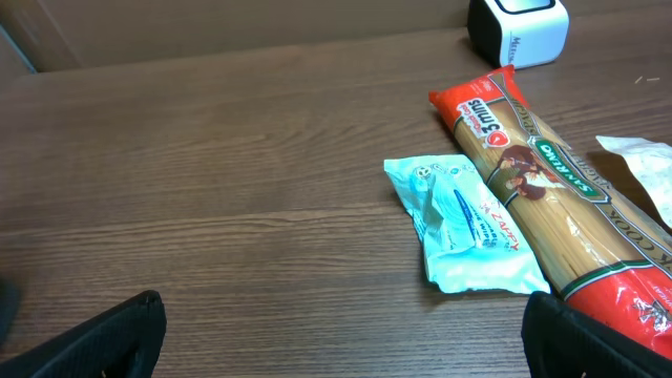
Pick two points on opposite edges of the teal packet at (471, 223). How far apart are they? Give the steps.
Real span ≈ 6.8 cm
Edges: (423, 246), (505, 208)
Span in the image = √((505 − 423)² + (246 − 208)²) = 90 px
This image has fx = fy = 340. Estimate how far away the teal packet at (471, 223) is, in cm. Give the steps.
Depth = focal length × real span ÷ span in the image = 340 × 6.8 ÷ 90 = 25.7 cm
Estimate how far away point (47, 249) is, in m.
0.31
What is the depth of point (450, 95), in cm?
36.3
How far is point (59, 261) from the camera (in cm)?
29.6
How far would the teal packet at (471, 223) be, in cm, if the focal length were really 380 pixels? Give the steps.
Depth = focal length × real span ÷ span in the image = 380 × 6.8 ÷ 90 = 28.7 cm
